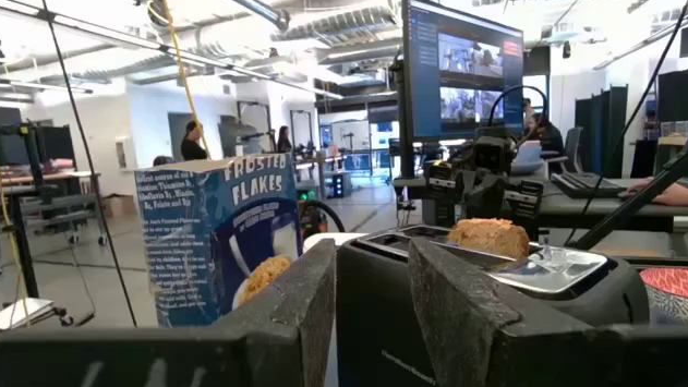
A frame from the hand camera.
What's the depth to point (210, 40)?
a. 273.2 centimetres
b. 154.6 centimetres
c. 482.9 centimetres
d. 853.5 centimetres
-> c
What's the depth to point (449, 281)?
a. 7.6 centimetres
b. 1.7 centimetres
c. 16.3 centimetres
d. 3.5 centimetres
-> a
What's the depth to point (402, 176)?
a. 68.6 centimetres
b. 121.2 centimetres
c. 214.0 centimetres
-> b
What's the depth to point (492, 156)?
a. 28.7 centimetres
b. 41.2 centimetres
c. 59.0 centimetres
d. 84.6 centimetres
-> c
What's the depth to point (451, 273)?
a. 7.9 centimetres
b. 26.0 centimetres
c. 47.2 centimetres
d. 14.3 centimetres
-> a
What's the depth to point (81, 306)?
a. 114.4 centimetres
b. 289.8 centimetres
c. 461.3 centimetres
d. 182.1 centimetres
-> b
